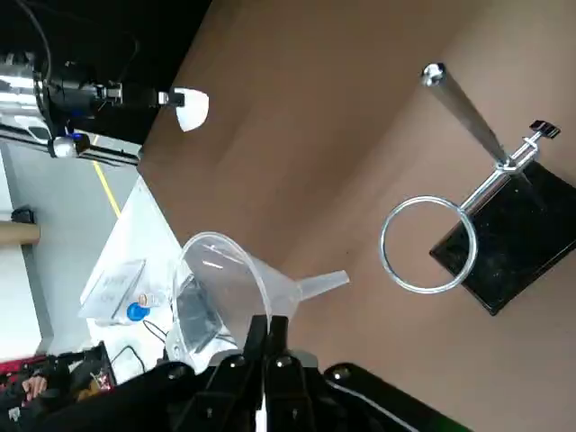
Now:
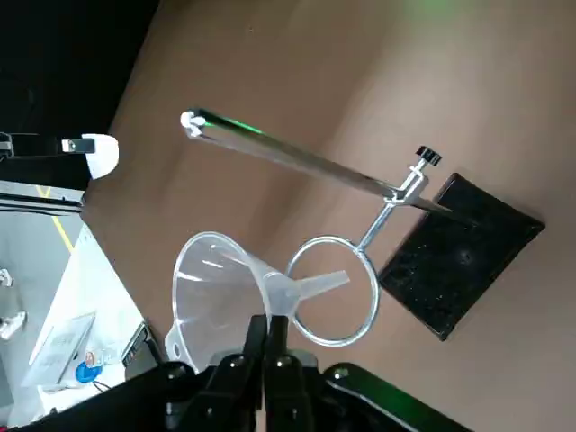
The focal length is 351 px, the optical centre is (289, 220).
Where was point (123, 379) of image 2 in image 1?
[171, 323]
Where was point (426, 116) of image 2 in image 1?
[504, 98]
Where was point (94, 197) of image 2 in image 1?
[151, 152]
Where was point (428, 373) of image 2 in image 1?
[474, 344]
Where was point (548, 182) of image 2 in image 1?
out of view
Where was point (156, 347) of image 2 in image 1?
[204, 297]
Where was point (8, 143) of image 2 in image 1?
[119, 91]
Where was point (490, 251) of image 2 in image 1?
[555, 235]
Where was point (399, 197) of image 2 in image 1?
[510, 165]
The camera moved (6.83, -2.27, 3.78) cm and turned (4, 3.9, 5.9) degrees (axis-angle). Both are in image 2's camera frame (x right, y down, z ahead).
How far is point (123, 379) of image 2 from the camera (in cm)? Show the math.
In image 1: (171, 323)
Lens distortion: small
Corrected for the turn = (171, 323) rotated by (-4, -3.9, -5.9) degrees = (154, 367)
Parallax in x = 154 - 123 = 31 px
Pixels from centre = 154 - 289 = -135 px
Depth = (focal length * move right - pixels from centre * move ahead) / parallax = (351 * 6.83 - (-135) * 3.78) / 31 = (2397.33 - (-510.3)) / 31 = 2907.63 / 31 = 93.8 cm
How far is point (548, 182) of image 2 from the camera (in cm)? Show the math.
In image 1: out of view, so can't triangulate
Depth ~ 45.0 cm
